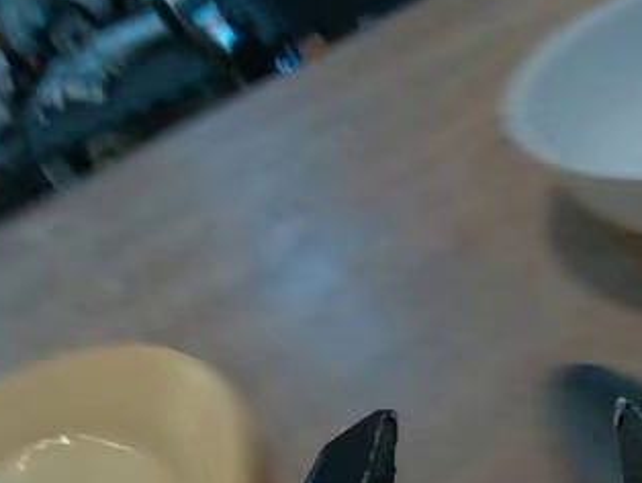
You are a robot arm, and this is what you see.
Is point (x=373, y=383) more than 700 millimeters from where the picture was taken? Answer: no
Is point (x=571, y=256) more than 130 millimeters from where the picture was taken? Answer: yes
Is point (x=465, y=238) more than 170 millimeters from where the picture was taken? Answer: yes
